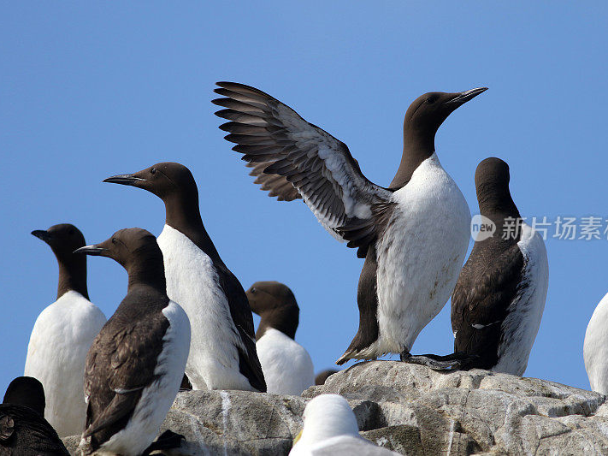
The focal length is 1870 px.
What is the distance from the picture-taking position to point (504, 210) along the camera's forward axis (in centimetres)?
1780

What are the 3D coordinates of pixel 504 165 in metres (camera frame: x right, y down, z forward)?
(1.94, -0.60, 18.08)

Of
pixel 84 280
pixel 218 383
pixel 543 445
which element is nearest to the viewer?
pixel 543 445

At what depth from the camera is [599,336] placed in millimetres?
18244

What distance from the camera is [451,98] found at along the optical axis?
56.0 ft

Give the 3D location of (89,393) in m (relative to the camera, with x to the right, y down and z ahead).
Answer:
(-1.37, 1.05, 11.92)

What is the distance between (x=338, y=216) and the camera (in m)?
16.9

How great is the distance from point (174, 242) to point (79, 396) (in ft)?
5.61

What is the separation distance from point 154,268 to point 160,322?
131 centimetres

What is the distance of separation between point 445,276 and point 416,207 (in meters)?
0.66

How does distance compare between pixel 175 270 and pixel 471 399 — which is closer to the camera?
pixel 471 399

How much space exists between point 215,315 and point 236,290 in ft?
1.80

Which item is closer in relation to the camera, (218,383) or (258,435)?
(258,435)

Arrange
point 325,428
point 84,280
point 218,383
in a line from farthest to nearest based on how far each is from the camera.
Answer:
point 84,280
point 218,383
point 325,428

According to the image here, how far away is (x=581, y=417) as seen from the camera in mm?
13431

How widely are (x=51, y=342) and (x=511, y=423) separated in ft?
17.8

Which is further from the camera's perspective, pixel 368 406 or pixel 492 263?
pixel 492 263

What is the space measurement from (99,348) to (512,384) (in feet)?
12.1

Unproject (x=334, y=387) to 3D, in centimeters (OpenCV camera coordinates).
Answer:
(26, 135, 1580)

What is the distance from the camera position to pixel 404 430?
12519 millimetres

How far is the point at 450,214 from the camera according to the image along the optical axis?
1607 cm

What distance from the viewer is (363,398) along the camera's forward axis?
14419 mm

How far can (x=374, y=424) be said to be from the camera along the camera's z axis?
526 inches
